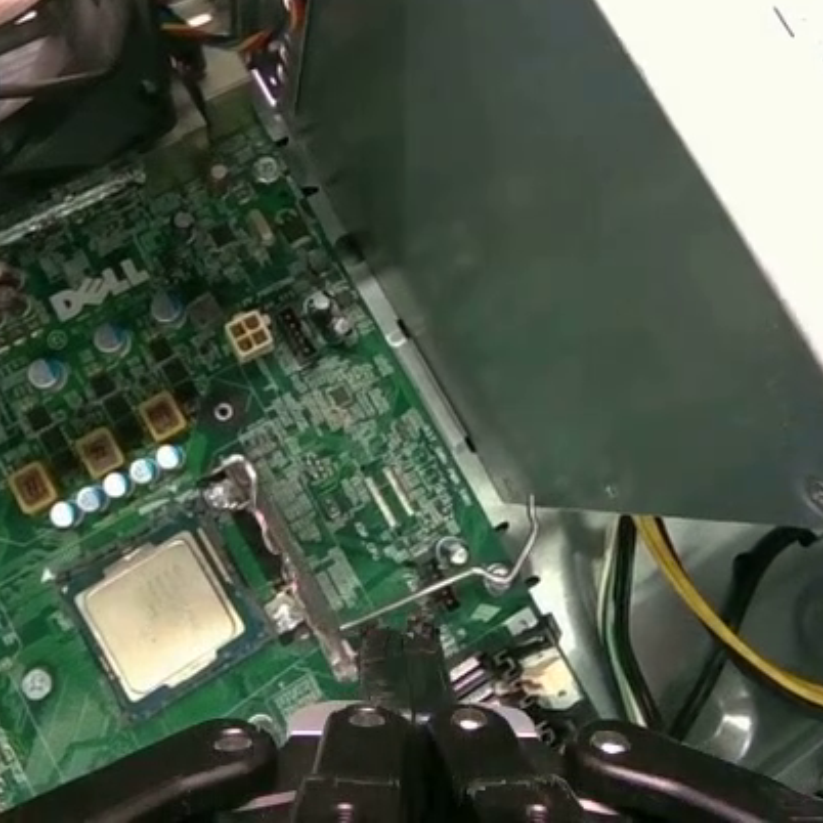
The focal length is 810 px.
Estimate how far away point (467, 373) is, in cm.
21.2
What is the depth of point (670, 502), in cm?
14.3
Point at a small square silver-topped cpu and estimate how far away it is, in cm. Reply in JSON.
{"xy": [160, 617], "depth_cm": 20.4}
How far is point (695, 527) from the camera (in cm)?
24.4
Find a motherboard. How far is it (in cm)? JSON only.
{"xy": [78, 506], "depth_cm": 21.0}
